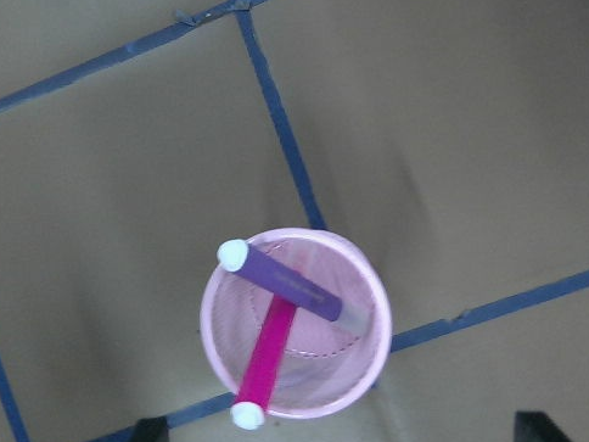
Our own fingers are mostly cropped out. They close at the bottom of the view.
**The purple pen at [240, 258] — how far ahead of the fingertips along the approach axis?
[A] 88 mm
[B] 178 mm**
A

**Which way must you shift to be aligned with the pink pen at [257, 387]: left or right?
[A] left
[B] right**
A

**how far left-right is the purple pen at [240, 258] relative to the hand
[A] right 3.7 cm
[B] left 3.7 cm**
B

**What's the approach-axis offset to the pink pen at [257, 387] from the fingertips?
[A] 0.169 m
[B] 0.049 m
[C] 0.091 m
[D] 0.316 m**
C

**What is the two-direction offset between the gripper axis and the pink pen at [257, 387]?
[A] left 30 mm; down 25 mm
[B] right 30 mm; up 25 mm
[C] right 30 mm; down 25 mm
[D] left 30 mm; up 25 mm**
A

